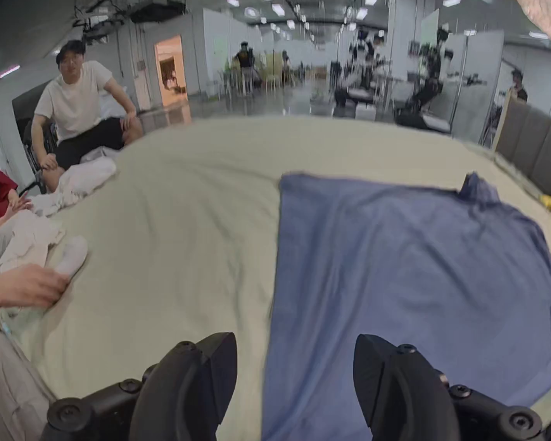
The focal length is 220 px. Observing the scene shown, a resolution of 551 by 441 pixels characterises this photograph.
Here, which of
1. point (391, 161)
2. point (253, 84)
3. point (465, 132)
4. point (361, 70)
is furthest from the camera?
point (253, 84)

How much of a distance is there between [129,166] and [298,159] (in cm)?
52.5

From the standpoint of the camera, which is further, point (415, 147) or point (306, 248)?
point (415, 147)

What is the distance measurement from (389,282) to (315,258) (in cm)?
10.3

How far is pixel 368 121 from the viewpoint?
2.829 feet

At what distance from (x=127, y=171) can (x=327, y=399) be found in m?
0.72

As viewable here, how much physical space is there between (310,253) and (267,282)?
7.3 centimetres

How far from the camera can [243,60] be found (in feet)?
16.24

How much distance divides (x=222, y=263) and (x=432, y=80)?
2.87 meters

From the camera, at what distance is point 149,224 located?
0.35 meters

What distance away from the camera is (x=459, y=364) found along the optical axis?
14.8 centimetres

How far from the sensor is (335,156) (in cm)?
53.9

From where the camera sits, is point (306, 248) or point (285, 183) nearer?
point (306, 248)

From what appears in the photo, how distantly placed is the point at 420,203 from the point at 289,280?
1.037 feet

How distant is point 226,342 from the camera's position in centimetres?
9.5

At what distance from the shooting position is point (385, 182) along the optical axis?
1.435 feet

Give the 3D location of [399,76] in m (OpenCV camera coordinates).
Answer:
(2.019, -2.572, 2.873)

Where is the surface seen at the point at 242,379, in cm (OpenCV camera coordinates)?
(-3.6, 15.0, 17.1)

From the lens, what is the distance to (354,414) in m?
0.14

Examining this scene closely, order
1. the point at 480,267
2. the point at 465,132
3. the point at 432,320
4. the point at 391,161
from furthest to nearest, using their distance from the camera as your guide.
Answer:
the point at 465,132 → the point at 391,161 → the point at 480,267 → the point at 432,320

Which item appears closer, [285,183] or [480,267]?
[480,267]

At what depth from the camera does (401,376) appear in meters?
0.06

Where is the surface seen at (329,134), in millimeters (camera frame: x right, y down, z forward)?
(173, -288, 682)
